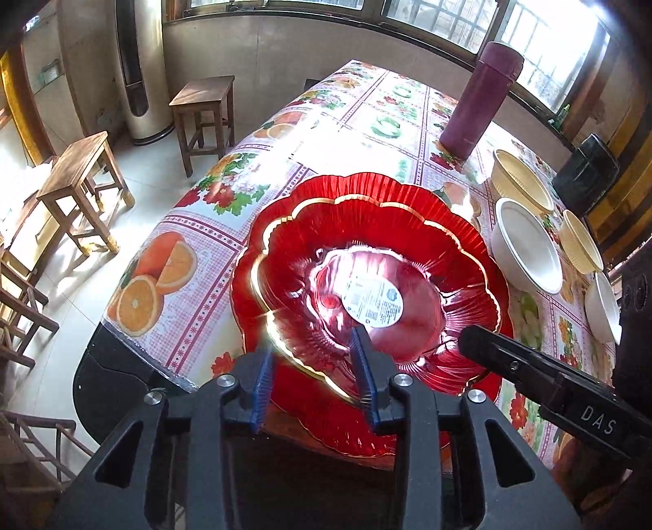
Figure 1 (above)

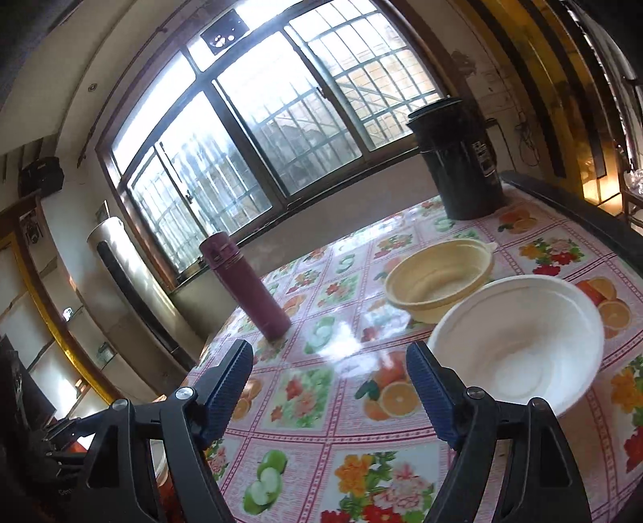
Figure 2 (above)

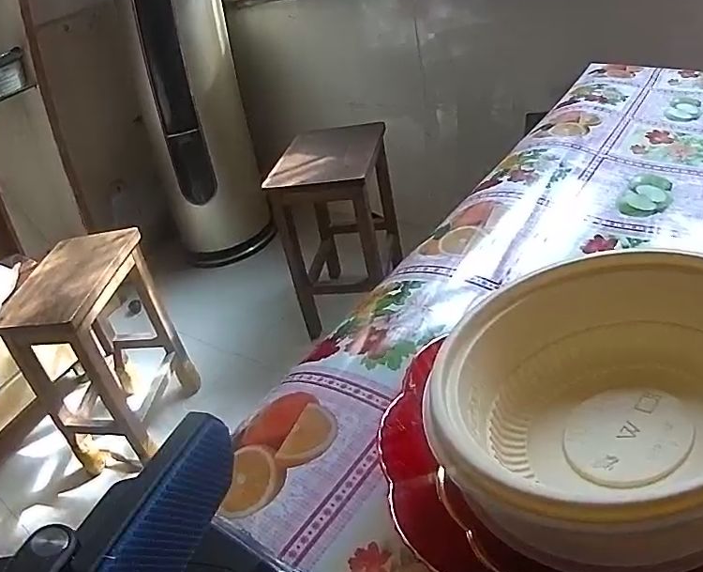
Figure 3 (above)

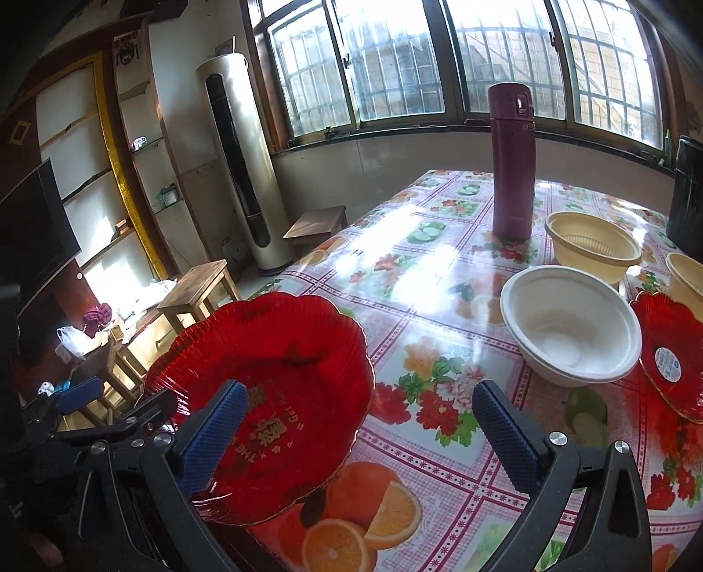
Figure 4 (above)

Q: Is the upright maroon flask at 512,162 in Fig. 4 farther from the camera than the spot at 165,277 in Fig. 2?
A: no
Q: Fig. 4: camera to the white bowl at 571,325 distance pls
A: 195 mm
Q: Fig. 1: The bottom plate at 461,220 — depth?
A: 187 mm
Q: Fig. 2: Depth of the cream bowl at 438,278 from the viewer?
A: 331 mm
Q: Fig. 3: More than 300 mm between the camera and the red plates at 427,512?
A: no
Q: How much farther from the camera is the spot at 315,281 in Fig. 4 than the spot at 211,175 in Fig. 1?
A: 99 mm
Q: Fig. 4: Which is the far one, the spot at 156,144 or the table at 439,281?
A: the spot at 156,144
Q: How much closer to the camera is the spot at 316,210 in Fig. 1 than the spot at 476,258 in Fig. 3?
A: 239 mm
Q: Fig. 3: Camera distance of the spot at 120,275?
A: 1231 mm
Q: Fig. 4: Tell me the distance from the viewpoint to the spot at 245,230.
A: 1831 mm
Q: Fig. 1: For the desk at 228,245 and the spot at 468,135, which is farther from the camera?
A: the spot at 468,135
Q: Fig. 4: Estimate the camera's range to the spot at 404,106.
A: 1302 mm
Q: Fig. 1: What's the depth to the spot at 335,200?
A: 177 mm
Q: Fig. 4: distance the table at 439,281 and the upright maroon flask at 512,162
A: 192 mm
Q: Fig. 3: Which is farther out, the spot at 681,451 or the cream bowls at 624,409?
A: the cream bowls at 624,409
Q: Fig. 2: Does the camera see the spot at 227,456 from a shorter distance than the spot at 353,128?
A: yes
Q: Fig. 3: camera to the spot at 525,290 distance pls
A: 250 mm
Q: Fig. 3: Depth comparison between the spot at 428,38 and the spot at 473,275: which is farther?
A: the spot at 428,38
